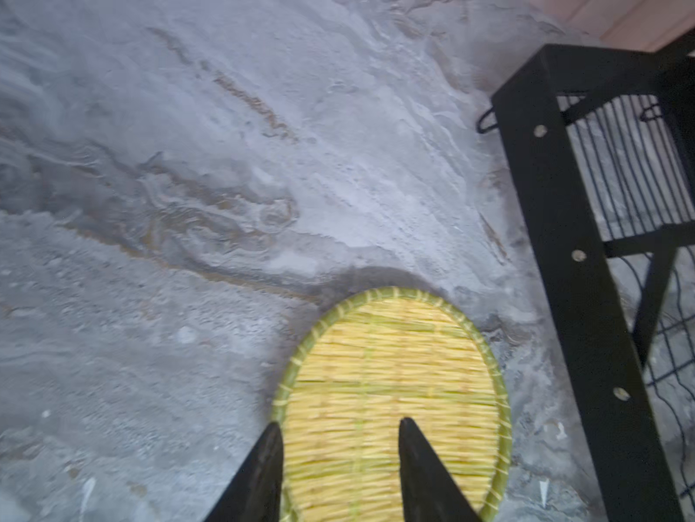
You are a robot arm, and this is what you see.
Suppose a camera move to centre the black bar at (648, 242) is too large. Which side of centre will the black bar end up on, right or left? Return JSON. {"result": "left"}
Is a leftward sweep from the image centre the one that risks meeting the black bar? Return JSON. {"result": "no"}
